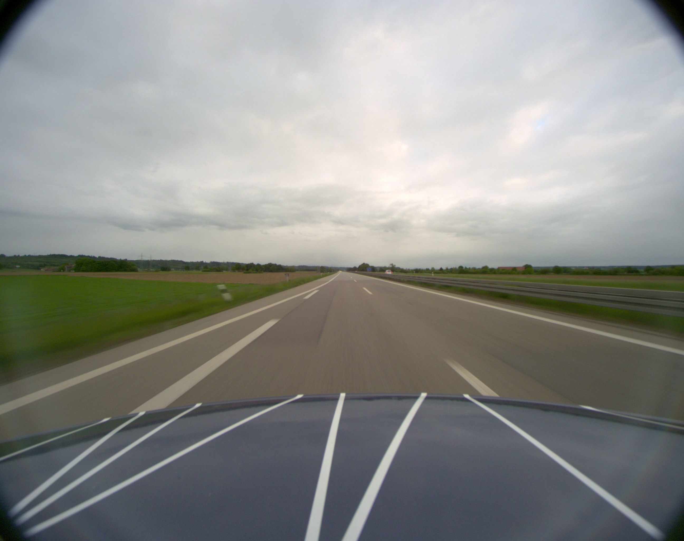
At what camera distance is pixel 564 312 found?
8.12 meters

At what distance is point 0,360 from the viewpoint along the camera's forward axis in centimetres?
411

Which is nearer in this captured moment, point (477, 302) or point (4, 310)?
point (477, 302)

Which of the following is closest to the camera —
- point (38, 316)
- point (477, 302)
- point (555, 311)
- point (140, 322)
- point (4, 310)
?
point (140, 322)

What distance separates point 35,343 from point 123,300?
2383 centimetres

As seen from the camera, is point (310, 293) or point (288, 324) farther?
point (310, 293)

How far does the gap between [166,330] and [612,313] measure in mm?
12495

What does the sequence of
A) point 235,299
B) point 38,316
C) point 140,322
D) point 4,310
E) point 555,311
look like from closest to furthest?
point 140,322 < point 555,311 < point 235,299 < point 38,316 < point 4,310

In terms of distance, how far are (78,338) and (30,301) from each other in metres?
27.6

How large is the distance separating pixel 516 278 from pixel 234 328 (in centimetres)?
3706

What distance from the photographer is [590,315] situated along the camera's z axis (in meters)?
7.44

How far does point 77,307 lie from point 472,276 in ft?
169

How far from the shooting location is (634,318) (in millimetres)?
6503

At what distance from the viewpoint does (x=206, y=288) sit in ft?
121

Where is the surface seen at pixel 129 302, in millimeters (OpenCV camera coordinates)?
(-19182, 2628, 21596)

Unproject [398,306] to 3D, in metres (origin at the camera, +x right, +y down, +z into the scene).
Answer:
(2.46, 1.48, 10.78)

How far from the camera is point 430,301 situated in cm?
1194

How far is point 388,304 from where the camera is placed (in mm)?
11152

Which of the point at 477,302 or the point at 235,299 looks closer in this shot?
the point at 477,302

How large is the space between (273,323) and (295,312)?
1887mm

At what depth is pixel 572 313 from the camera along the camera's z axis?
7.47 metres

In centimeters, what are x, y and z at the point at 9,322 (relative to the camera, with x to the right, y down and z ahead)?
(-1918, 284, 1379)

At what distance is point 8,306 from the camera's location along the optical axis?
19.5 metres
